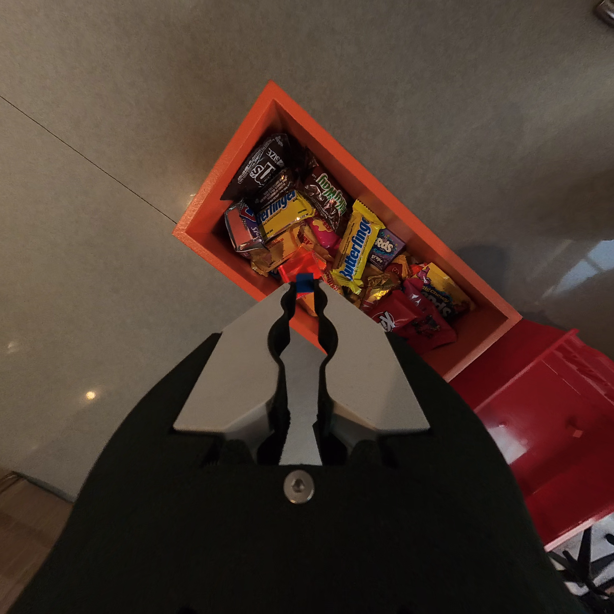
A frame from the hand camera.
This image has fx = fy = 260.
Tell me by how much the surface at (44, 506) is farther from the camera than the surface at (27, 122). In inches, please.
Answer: 4.8 inches
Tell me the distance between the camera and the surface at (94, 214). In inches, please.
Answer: 11.5 inches
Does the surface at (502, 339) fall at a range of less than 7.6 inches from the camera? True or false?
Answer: False
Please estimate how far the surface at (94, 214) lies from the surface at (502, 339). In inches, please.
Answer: 18.0 inches
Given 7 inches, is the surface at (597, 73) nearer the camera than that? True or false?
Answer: False
